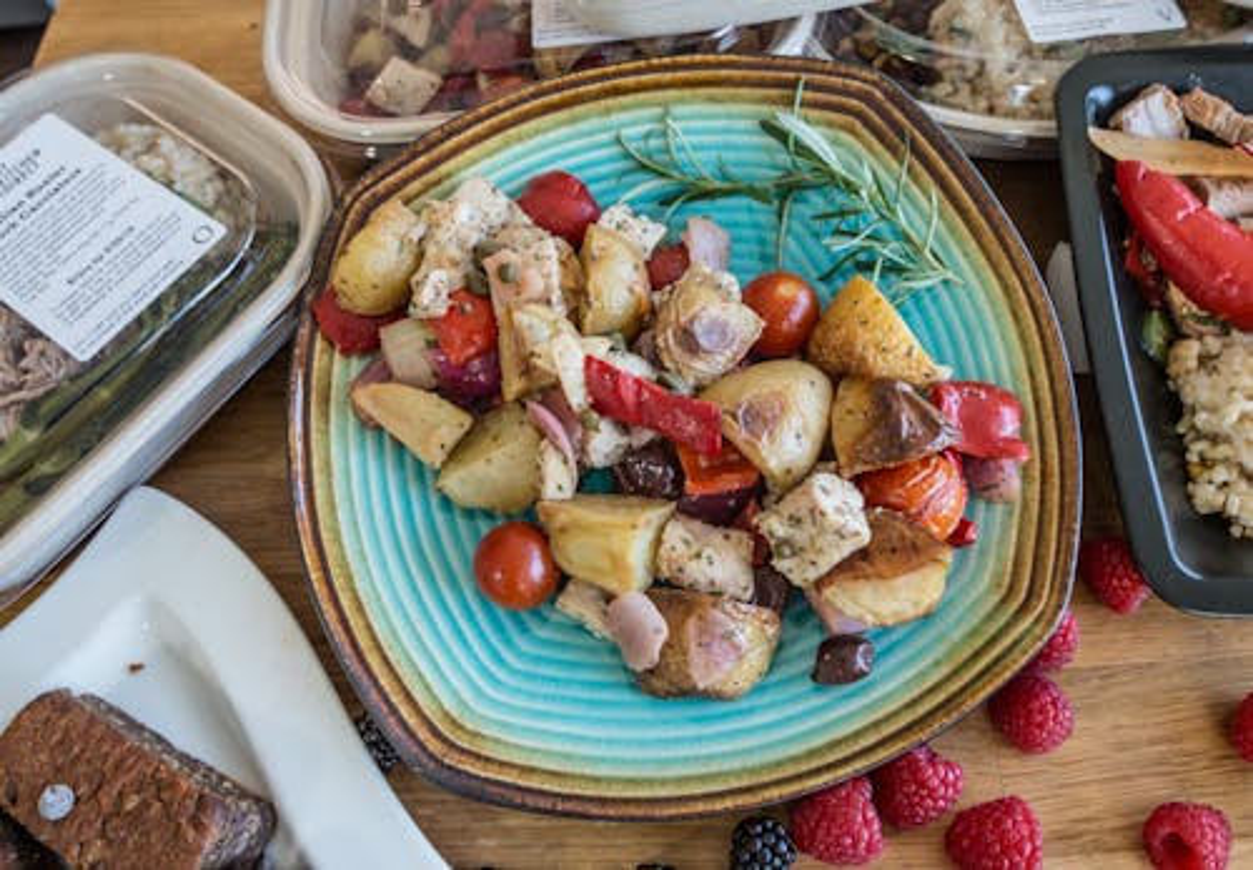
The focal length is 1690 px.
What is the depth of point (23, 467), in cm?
57.5
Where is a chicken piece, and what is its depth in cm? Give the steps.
Position in the image: (454, 241)
Edge pixels: (409, 314), (492, 184)
Size in pixels = √((492 − 409)² + (314 − 184)²) = 154 px
Actual size ≈ 5.1 cm
Distance = focal length × actual size / size in pixels = 1690 × 5.1 / 154 = 56.0 cm
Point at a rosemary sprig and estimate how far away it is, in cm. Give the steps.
Position in the image: (800, 171)
Edge pixels: (620, 134), (961, 279)
Size in pixels = √((961 − 620)² + (279 − 134)²) = 371 px
Actual size ≈ 12.6 cm
Distance = focal length × actual size / size in pixels = 1690 × 12.6 / 371 = 57.4 cm
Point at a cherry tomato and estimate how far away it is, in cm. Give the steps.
Position in the image: (920, 492)
Edge pixels: (855, 480), (966, 500)
Size in pixels = √((966 − 855)² + (500 − 480)²) = 113 px
Actual size ≈ 3.5 cm
Distance = focal length × actual size / size in pixels = 1690 × 3.5 / 113 = 52.3 cm
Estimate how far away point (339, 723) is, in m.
0.543
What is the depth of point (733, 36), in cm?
63.1
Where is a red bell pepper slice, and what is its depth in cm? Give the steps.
Position in the image: (652, 407)
Edge pixels: (585, 374), (720, 437)
Size in pixels = √((720 − 585)² + (437 − 374)²) = 149 px
Actual size ≈ 4.7 cm
Distance = focal length × actual size / size in pixels = 1690 × 4.7 / 149 = 53.3 cm
